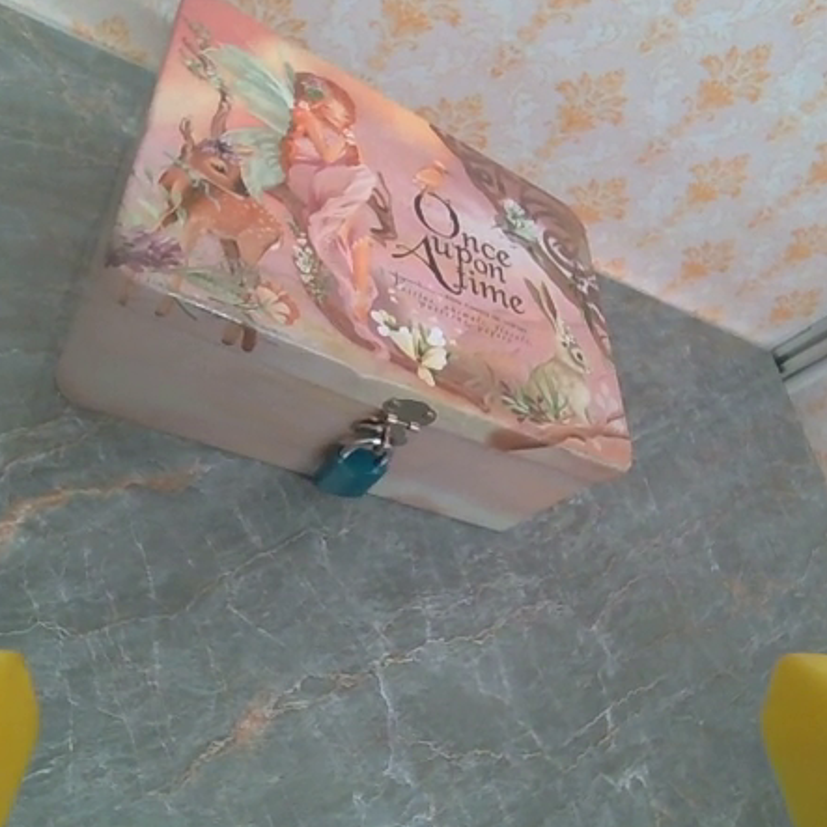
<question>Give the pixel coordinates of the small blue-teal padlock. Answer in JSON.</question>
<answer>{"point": [353, 465]}</answer>
